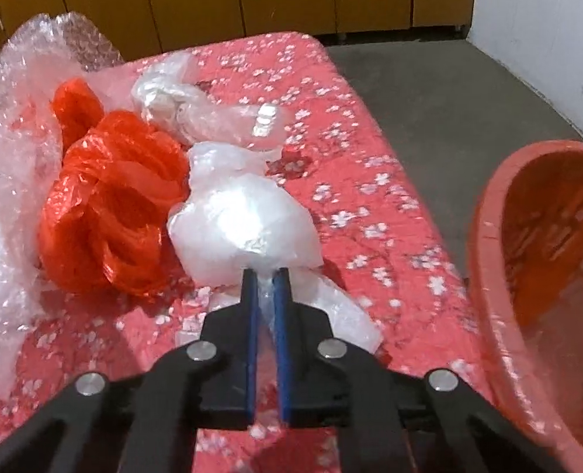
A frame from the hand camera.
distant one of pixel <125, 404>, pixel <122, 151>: pixel <122, 151>
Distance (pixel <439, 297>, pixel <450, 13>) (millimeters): 1818
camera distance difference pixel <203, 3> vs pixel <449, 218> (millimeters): 384
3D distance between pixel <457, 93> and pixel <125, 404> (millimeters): 1448
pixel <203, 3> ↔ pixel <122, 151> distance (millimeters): 1448
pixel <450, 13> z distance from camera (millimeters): 1401
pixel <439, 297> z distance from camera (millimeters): 162
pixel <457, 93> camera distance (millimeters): 1204
